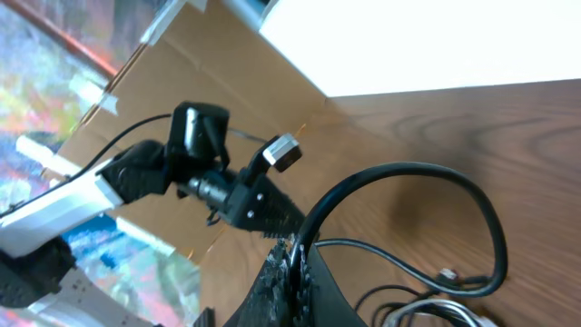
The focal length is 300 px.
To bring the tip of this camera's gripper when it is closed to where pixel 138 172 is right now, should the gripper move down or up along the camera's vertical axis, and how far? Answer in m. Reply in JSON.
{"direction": "up", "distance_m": 0.023}

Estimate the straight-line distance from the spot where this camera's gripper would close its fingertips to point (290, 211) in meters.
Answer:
0.23

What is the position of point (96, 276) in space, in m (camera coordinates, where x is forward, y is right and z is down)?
(1.042, -0.683, 0.409)

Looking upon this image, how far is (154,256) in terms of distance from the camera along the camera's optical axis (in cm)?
109.1

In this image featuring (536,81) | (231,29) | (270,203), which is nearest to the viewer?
(270,203)

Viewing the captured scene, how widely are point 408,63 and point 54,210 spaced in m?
0.65

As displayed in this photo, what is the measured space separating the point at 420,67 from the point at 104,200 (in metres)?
0.59

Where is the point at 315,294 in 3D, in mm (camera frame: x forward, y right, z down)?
(66, 6, 30)

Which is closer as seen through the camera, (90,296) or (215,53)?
(90,296)

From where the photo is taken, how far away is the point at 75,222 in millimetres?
385

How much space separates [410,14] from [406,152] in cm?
24.0

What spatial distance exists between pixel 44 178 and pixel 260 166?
3.155ft

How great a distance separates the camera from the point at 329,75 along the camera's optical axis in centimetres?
96.0

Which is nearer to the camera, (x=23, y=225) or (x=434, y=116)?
(x=23, y=225)

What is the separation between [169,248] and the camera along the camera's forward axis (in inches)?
43.01

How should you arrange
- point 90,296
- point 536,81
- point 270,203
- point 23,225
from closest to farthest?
point 270,203, point 23,225, point 536,81, point 90,296

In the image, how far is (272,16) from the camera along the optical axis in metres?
0.87

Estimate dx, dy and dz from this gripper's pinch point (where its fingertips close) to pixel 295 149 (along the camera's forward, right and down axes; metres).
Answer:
(0.282, 0.010, -0.051)

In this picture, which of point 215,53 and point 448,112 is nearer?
point 448,112

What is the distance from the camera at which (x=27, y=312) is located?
413 mm

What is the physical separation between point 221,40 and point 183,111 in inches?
29.63

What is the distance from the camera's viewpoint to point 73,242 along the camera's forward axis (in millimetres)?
1006

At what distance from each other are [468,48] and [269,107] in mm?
735

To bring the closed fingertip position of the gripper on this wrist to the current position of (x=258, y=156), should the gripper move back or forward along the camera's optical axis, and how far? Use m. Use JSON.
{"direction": "forward", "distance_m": 0.279}

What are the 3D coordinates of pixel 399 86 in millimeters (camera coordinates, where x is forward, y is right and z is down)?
(709, 270, -182)

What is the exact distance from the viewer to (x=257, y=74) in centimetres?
106.9

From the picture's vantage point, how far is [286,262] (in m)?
0.09
